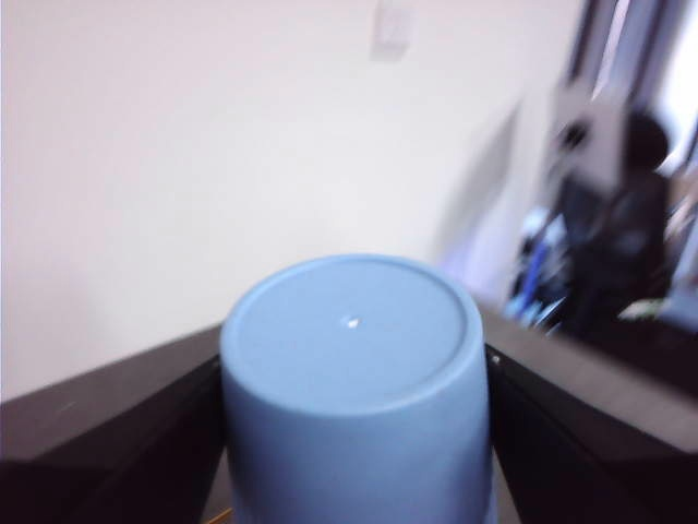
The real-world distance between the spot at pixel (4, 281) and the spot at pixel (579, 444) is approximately 69.9 centimetres.
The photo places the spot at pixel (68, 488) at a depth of 6.6 centimetres.
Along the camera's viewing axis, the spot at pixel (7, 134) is 54.3 centimetres out.
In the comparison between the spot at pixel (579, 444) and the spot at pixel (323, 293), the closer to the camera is the spot at pixel (579, 444).
